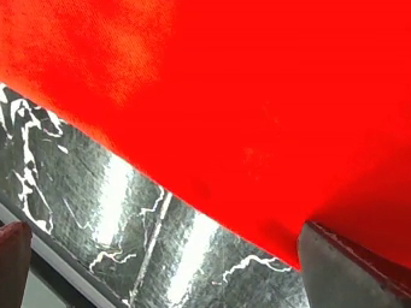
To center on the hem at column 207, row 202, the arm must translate right.
